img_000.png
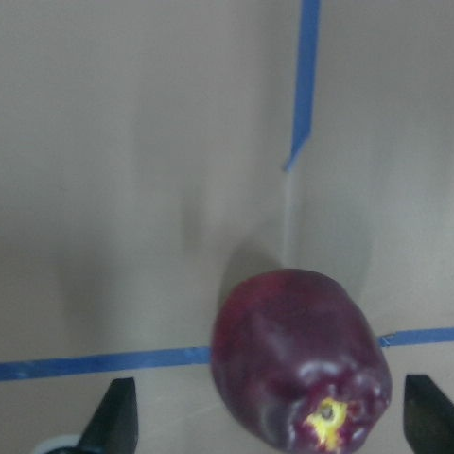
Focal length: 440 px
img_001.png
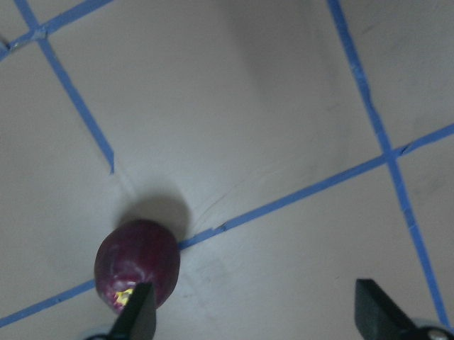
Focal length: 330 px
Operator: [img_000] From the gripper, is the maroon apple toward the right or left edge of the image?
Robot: Right
